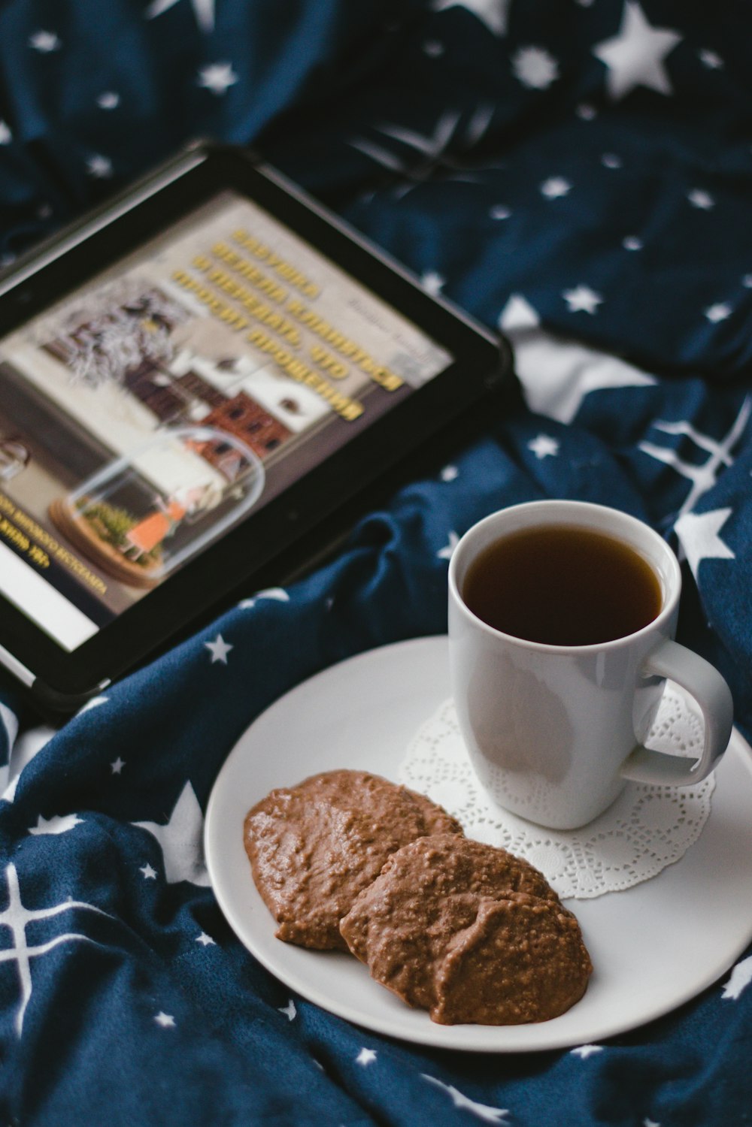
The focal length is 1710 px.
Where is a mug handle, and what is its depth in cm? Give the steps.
Pixel: (709, 709)
Opposite edges: (672, 786), (698, 654)
Span in the image = √((698 − 672)² + (786 − 654)²) = 135 px
Physical span ≈ 4.6 cm
Distance = focal length × physical span / span in the image = 1710 × 4.6 / 135 = 58.3 cm
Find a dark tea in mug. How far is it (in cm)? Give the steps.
Pixel: (562, 587)
Opposite edges: (465, 581), (661, 592)
Span in the image = √((661 − 465)² + (592 − 581)²) = 196 px
Physical span ≈ 7.1 cm
Distance = focal length × physical span / span in the image = 1710 × 7.1 / 196 = 61.9 cm
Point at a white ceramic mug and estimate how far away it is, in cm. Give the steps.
Pixel: (575, 690)
Opposite edges: (528, 503), (604, 809)
Span in the image = √((604 − 528)² + (809 − 503)²) = 315 px
Physical span ≈ 11.1 cm
Distance = focal length × physical span / span in the image = 1710 × 11.1 / 315 = 60.3 cm
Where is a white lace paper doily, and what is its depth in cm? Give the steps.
Pixel: (589, 847)
Opposite edges: (399, 779), (704, 824)
Span in the image = √((704 − 399)² + (824 − 779)²) = 308 px
Physical span ≈ 11.4 cm
Distance = focal length × physical span / span in the image = 1710 × 11.4 / 308 = 63.3 cm
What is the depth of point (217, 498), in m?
0.721
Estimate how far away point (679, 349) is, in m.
0.792
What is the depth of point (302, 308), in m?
0.781
